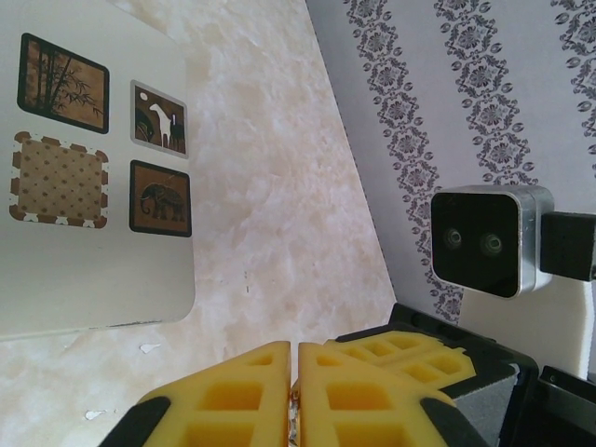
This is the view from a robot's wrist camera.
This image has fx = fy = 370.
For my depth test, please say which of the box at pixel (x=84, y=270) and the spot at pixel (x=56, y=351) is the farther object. the spot at pixel (x=56, y=351)
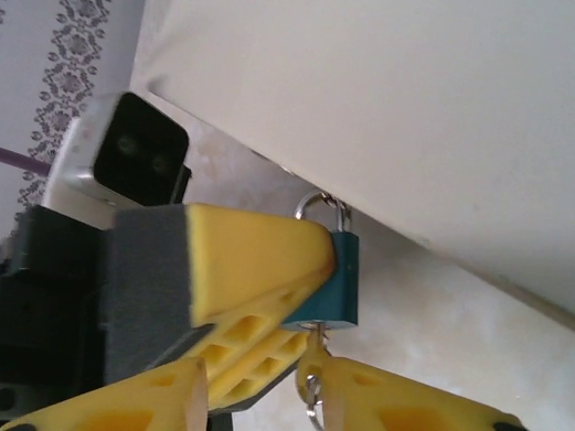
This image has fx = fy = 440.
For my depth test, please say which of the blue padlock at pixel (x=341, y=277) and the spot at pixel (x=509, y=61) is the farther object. the blue padlock at pixel (x=341, y=277)
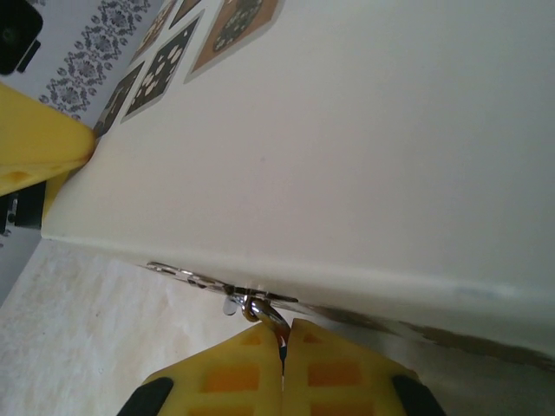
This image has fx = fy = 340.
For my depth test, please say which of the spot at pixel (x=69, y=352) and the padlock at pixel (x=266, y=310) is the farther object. the spot at pixel (x=69, y=352)
